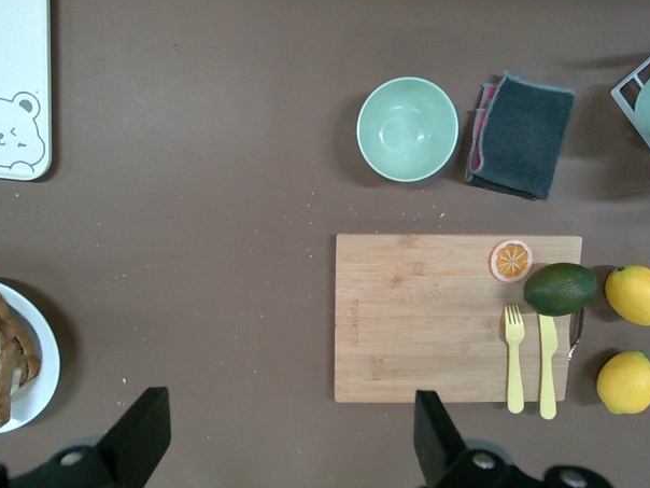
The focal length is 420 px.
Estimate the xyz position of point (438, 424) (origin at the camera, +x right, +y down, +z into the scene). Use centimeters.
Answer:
(3.4, 5.4, 12.2)

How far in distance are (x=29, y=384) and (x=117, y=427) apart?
58.4 centimetres

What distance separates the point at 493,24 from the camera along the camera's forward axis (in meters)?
0.526

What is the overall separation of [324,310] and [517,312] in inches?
10.24

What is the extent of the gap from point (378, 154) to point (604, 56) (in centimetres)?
31.7

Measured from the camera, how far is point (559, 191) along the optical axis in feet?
1.822

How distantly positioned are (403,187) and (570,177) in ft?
0.738

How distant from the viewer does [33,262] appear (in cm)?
56.4

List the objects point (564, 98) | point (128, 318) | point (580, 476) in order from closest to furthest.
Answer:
1. point (580, 476)
2. point (564, 98)
3. point (128, 318)

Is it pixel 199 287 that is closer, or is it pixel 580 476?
pixel 580 476

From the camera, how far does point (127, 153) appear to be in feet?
1.787

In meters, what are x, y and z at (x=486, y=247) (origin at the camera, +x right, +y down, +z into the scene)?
(0.214, 0.004, 0.551)

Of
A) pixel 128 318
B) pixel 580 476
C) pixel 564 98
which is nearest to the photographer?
pixel 580 476

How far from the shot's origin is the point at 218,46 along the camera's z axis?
52.7 centimetres

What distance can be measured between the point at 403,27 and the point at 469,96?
0.399 ft

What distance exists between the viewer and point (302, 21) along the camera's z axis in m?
0.524

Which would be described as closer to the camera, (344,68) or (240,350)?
(344,68)

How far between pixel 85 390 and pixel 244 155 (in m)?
0.408

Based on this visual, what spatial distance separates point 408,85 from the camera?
0.495m

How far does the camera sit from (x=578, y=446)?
0.609 m

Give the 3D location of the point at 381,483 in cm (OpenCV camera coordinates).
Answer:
(8.4, 35.7, 61.4)

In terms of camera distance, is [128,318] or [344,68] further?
[128,318]

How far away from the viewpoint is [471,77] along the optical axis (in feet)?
1.754
